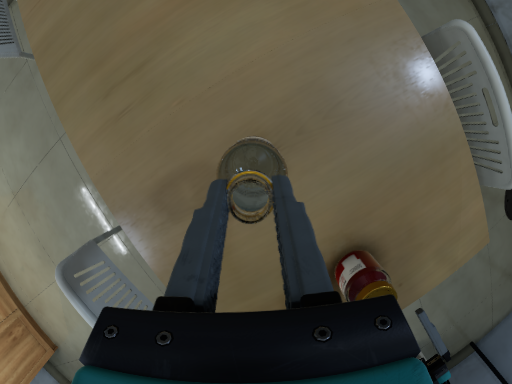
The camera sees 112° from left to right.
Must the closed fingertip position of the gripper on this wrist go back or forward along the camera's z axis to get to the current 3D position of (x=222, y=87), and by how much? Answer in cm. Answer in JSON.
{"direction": "forward", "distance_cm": 17.8}

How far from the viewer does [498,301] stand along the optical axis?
1317 mm

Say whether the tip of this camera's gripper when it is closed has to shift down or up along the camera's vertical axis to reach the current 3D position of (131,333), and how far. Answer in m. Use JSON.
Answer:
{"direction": "down", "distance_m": 0.037}

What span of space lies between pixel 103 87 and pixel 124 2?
0.150 meters

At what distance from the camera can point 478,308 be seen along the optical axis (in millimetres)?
1320

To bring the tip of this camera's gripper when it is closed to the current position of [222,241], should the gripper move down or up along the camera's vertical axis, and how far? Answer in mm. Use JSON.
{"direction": "down", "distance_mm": 26}

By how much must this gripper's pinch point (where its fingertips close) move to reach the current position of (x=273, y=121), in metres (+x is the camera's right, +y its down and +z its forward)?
(0.028, -0.096, 0.188)

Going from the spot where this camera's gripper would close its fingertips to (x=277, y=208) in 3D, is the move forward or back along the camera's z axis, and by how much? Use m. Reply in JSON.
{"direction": "back", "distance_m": 0.042}

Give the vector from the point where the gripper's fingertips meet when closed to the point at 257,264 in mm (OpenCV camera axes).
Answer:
(6, 116, 235)

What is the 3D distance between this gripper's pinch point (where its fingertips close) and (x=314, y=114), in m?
0.230

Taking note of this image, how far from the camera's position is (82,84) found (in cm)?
34.2

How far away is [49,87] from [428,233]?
72.6 centimetres

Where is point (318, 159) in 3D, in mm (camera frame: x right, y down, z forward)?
(90, -47, 366)

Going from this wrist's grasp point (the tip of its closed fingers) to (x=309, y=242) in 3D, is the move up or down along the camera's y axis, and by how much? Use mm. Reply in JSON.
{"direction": "down", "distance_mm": 22}

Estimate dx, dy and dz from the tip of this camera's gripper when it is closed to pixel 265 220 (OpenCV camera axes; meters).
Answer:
(0.018, 0.044, 0.219)

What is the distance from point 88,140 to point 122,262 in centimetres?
108.2

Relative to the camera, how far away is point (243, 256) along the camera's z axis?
1.314 ft

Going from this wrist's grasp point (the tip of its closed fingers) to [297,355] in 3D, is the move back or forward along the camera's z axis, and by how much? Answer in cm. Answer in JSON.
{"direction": "back", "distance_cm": 12.0}

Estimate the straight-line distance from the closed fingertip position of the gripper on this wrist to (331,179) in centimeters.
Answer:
23.5

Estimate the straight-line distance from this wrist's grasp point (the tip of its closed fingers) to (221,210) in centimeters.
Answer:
4.2
